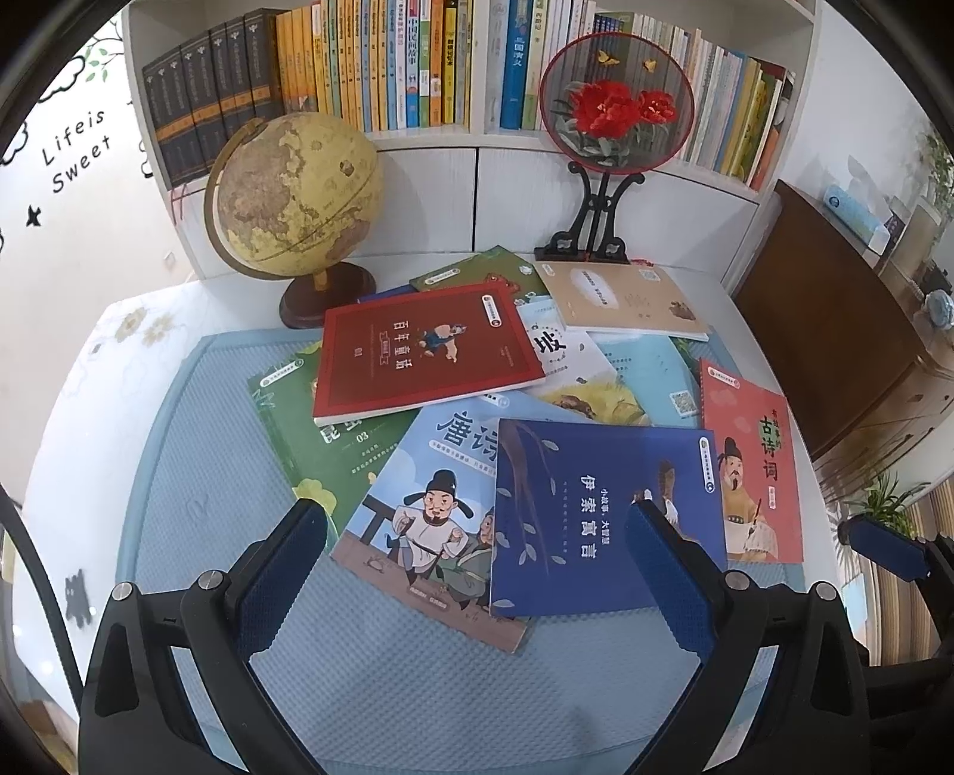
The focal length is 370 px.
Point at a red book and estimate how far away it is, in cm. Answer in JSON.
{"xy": [418, 352], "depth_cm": 37.9}
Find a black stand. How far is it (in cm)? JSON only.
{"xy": [598, 204], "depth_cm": 44.6}
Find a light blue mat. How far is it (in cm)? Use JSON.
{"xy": [418, 686], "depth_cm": 21.7}
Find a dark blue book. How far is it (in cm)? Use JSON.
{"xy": [591, 519], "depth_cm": 28.4}
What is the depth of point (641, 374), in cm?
38.0
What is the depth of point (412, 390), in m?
0.351
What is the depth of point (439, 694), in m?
0.214
